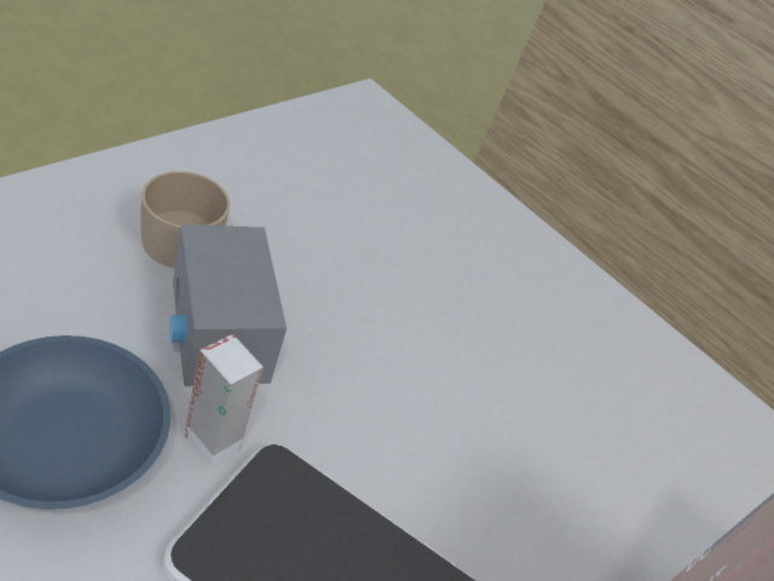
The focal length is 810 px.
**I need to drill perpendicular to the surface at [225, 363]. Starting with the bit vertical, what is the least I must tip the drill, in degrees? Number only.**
1

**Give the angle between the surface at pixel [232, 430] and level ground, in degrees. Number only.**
90

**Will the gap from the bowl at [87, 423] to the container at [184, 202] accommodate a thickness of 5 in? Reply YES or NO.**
NO.

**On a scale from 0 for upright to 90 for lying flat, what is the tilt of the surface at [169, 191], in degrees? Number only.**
3

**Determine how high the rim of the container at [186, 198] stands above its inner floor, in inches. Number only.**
1

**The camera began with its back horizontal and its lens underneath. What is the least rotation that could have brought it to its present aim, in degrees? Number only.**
47

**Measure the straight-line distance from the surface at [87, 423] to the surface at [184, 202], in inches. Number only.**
6

